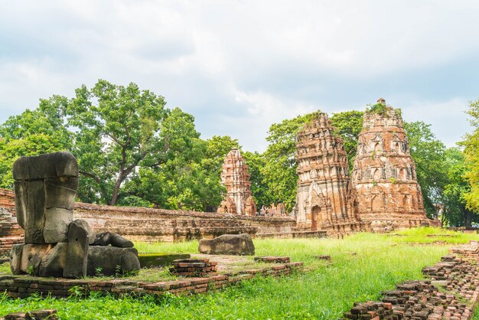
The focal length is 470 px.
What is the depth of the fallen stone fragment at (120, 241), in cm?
757.8
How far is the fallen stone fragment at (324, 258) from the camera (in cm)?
1115.6
